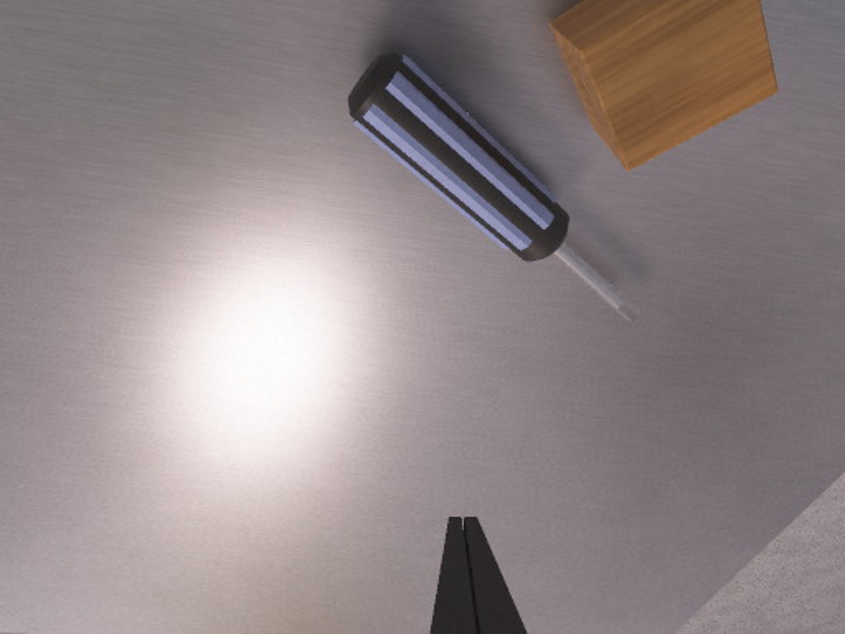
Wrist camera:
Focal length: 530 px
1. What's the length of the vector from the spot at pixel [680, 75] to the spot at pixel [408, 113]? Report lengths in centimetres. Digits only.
7
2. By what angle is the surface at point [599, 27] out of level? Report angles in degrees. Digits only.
89
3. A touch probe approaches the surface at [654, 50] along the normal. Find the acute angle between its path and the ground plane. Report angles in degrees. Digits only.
90
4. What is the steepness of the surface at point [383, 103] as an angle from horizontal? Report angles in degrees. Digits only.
7
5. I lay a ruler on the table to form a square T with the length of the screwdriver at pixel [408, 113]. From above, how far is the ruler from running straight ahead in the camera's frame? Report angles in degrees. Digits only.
41
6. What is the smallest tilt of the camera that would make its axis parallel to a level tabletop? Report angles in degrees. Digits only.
52
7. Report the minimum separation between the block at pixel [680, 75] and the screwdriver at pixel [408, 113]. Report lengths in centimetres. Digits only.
2
